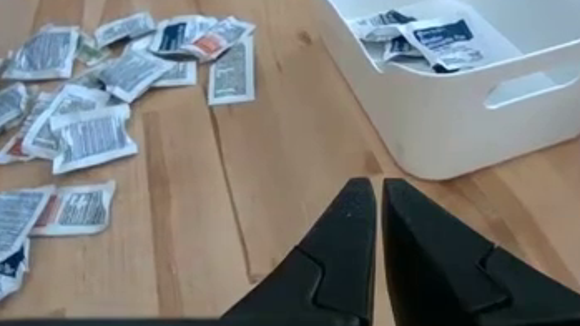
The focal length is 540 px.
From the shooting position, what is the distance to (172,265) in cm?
28.6

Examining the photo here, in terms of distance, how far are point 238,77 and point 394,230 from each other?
0.31 meters

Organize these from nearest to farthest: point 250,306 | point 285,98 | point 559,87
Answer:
point 250,306, point 559,87, point 285,98

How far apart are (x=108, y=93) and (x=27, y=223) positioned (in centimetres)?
11.5

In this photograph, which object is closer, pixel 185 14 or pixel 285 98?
pixel 285 98

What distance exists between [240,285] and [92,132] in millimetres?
154

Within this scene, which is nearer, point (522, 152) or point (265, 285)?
point (265, 285)

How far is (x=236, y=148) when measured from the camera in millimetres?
340

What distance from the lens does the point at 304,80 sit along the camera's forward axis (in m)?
0.38

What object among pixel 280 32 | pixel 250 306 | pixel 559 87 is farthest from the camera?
pixel 280 32

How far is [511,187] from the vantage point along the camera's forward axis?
0.951ft

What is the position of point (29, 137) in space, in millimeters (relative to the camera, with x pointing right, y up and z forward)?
(-165, 17, 358)

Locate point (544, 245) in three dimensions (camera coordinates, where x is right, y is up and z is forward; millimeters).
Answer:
(126, -41, 262)

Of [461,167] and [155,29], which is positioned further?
[155,29]

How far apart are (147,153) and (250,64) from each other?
9.9 centimetres

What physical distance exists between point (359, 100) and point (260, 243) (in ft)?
0.39

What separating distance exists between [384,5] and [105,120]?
0.22 metres

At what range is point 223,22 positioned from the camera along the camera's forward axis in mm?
432

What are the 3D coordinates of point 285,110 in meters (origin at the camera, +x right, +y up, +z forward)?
(-0.003, 0.035, 0.359)

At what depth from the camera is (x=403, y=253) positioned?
88 millimetres

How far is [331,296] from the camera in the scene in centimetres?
6.4

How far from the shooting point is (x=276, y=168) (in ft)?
1.06

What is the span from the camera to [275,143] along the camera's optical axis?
338 millimetres
